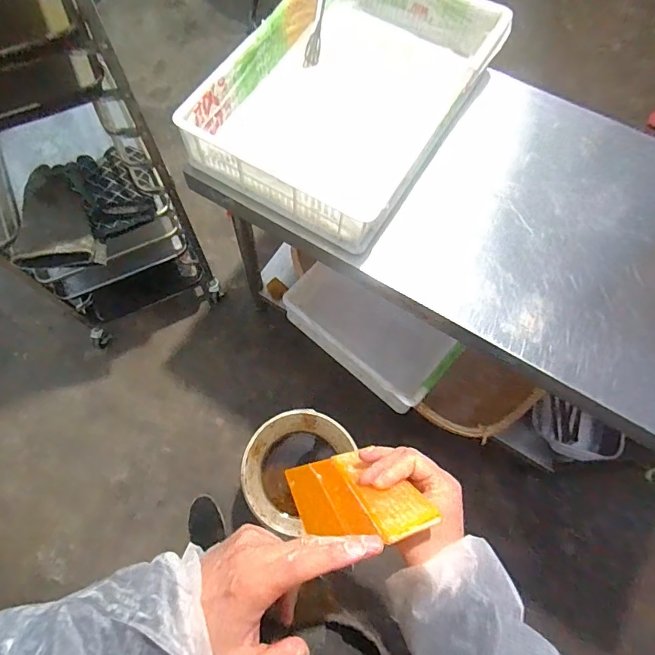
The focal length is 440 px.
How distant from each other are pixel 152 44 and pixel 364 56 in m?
1.64

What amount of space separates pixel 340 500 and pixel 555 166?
808 mm

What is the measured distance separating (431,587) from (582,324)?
1.912ft

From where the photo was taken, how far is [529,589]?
147.0 cm

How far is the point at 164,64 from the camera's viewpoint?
6.678 feet

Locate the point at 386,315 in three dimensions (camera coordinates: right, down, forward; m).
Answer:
(0.153, -0.034, 1.179)

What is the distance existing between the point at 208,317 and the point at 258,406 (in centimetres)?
37.8

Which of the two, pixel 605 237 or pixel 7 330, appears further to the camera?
pixel 7 330

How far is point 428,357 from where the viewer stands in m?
1.17

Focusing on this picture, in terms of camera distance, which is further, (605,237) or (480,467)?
(480,467)

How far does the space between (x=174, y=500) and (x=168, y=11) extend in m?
2.37

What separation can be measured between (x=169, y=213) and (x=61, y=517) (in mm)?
1030

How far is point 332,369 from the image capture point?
151.9 centimetres

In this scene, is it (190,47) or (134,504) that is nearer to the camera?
(134,504)

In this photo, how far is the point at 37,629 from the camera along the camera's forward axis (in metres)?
0.31

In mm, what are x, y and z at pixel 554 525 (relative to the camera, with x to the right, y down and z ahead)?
(713, 627, 1472)

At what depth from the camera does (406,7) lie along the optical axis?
0.96m

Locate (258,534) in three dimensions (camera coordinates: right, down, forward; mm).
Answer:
(-61, 177, 378)

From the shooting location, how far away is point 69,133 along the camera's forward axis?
1212 millimetres

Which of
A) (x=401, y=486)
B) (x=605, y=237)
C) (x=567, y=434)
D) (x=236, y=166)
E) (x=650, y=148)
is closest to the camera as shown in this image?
(x=401, y=486)

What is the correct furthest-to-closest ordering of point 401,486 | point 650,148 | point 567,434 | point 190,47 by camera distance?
point 190,47
point 567,434
point 650,148
point 401,486

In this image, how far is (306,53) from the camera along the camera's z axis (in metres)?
0.94

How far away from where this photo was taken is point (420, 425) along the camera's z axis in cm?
155.5
